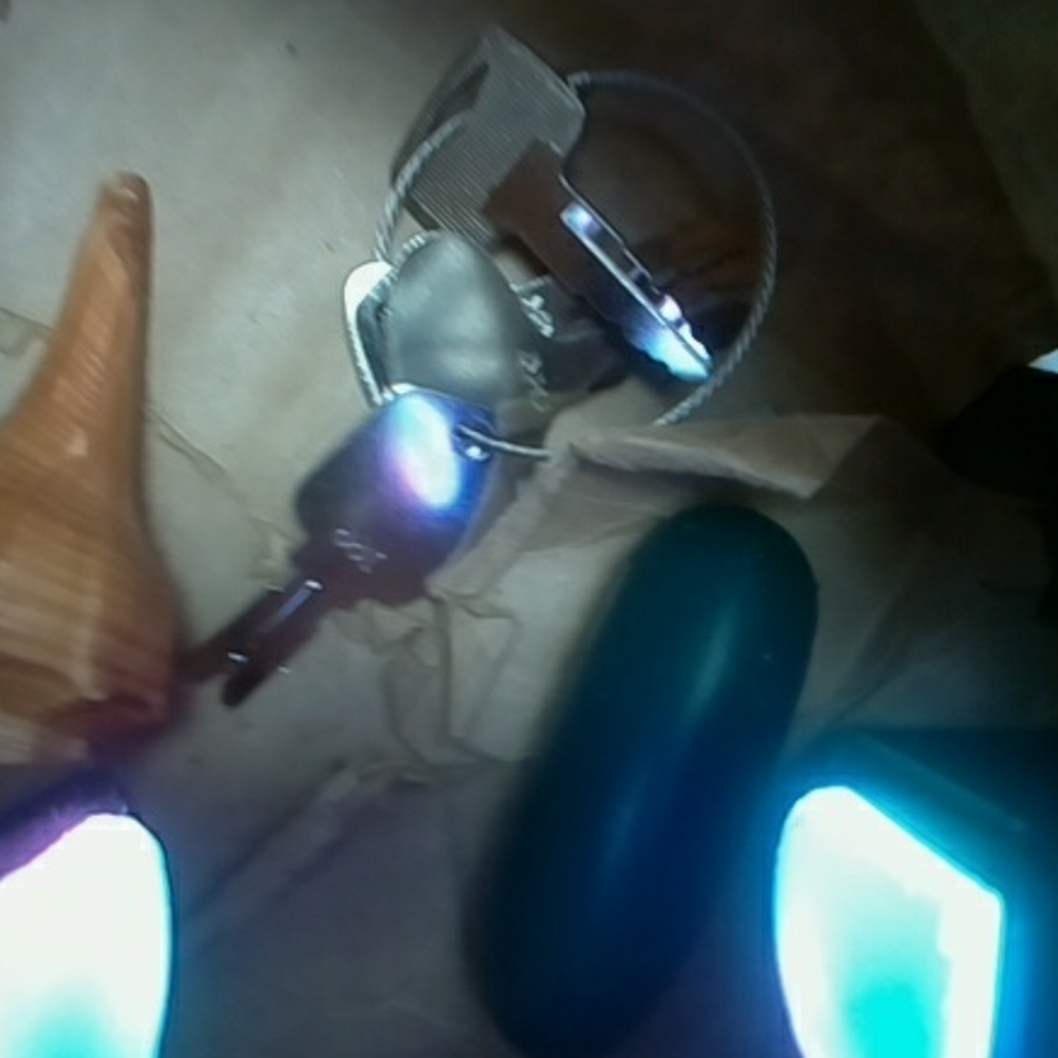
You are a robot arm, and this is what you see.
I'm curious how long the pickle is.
7.2 cm
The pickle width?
2.6 cm
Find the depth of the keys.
10.2 cm
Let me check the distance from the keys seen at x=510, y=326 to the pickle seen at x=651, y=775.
5.7 cm
